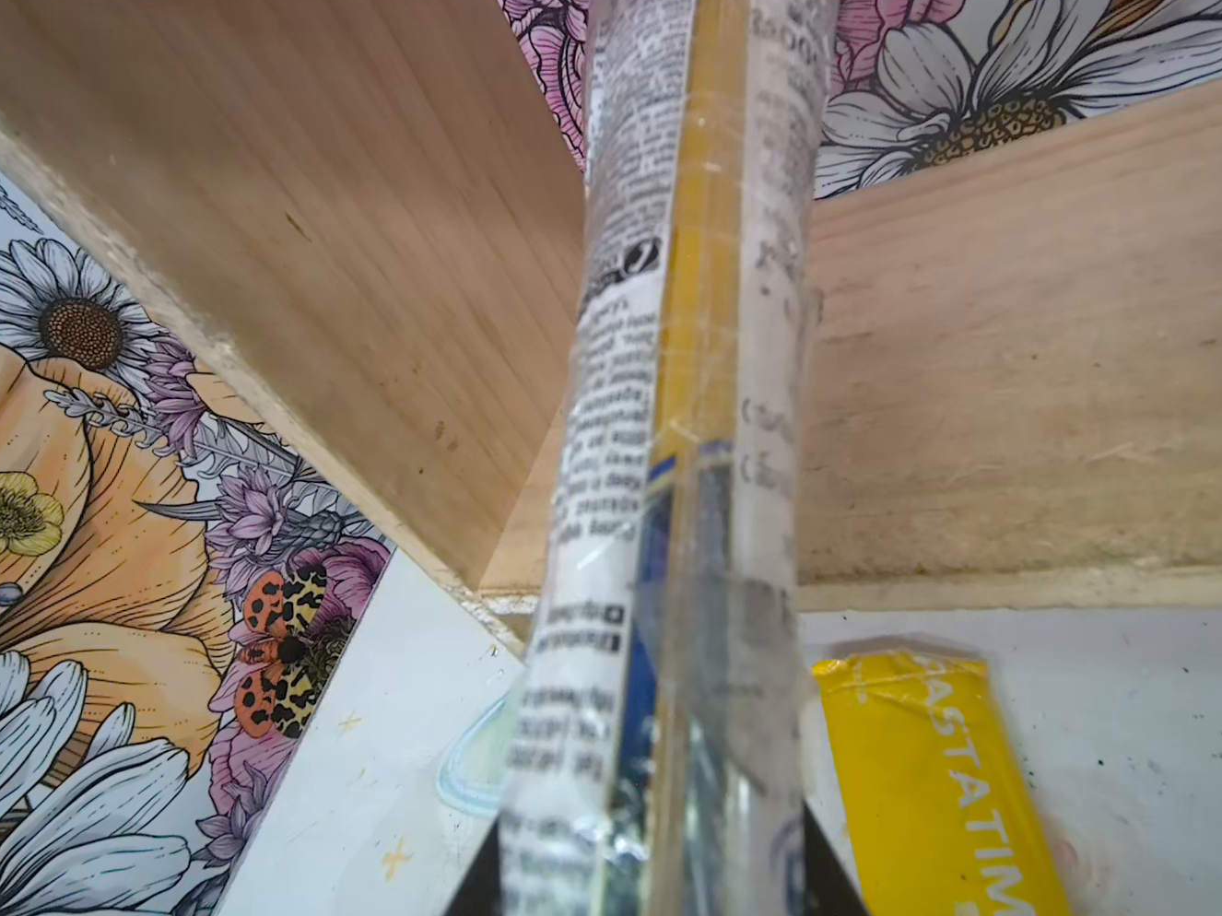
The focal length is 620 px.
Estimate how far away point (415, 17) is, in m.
0.226
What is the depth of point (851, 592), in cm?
16.2
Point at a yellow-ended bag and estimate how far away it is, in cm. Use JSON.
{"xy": [961, 886], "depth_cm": 25.4}
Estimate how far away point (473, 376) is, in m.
0.230
